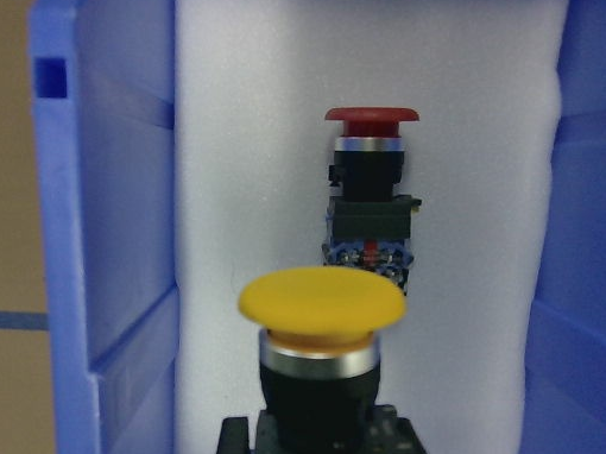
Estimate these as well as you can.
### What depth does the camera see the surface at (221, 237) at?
25.7 centimeters

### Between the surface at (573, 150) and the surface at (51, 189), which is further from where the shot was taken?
the surface at (573, 150)

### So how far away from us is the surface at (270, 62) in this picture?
24.9 centimeters

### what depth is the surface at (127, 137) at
18.9 centimeters

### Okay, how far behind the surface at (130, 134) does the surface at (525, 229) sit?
7.1 centimeters

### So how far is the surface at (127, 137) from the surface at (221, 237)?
8.0 centimeters

